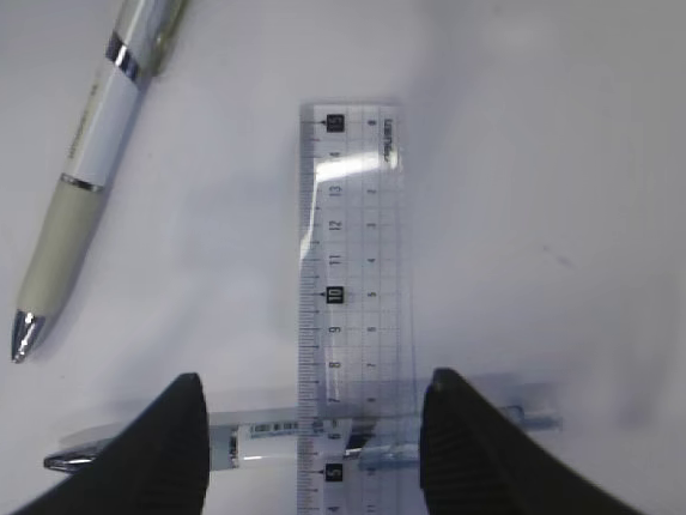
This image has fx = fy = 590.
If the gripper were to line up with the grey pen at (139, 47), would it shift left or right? Left
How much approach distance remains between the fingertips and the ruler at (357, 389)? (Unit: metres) 0.042 m
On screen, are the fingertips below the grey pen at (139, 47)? Yes
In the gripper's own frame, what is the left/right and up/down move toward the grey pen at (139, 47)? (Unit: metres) Left: 0.045 m and up: 0.061 m
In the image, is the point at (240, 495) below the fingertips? Yes
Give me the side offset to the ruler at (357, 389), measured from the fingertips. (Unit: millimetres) Right: 15 mm
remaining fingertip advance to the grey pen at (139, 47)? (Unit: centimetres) 7.2 cm
